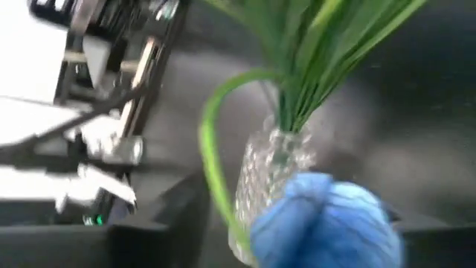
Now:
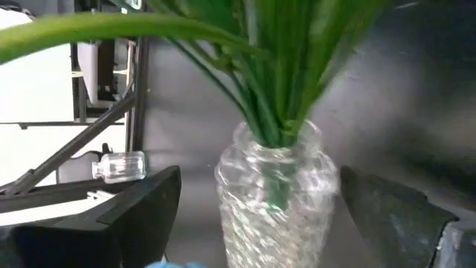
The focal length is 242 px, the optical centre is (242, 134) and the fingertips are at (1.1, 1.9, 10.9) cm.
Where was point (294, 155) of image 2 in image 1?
[295, 139]
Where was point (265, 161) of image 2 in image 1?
[279, 137]
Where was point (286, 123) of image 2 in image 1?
[297, 118]
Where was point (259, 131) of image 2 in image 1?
[281, 121]
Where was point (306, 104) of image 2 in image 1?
[311, 109]
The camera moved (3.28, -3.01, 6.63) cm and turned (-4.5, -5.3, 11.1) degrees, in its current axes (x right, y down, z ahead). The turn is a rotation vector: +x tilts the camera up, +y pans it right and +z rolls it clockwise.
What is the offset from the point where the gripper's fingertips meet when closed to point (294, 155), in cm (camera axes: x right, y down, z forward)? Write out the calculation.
Same point in image 1: (295, 139)
Lens distortion: small
With the camera's turn undone = (295, 139) rotated by (4.5, 5.3, -11.1) degrees = (317, 107)
Disparity in y = 107 - 155 = -48 px
Pixels from centre = 107 - 134 = -27 px
Depth = (focal length * move down - pixels from centre * move ahead) / disparity = (242 * (-3.01) - (-27) * 6.63) / (-48) = (-728.42 - (-179.01)) / (-48) = -549.41 / (-48) = 11.4 cm
Right of the camera = (x - centre x) * depth / focal length = (294 - 242) * 11.4 / 242 = 2.4 cm
Down from the camera = (y - centre y) * depth / focal length = (155 - 134) * 11.4 / 242 = 1.0 cm
Offset = (right, down, depth) - fingertips = (2.4, 1.0, 11.4) - (1.1, 1.9, 10.9) = (1.3, -0.9, 0.5) cm
Between the fingers? maybe
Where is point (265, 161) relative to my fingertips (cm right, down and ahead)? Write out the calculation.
Same point in image 1: (279, 137)
Lens distortion: small
With the camera's turn undone = (279, 137) rotated by (4.5, 5.3, -11.1) degrees = (300, 108)
Disparity in y = 108 - 161 = -53 px
Pixels from centre = 108 - 134 = -26 px
Depth = (focal length * move down - pixels from centre * move ahead) / disparity = (242 * (-3.01) - (-26) * 6.63) / (-53) = (-728.42 - (-172.38)) / (-53) = -556.04 / (-53) = 10.5 cm
Right of the camera = (x - centre x) * depth / focal length = (265 - 242) * 10.5 / 242 = 1.0 cm
Down from the camera = (y - centre y) * depth / focal length = (161 - 134) * 10.5 / 242 = 1.2 cm
Offset = (right, down, depth) - fingertips = (1.0, 1.2, 10.5) - (1.1, 1.9, 10.9) = (-0.1, -0.7, -0.4) cm
Between the fingers? yes
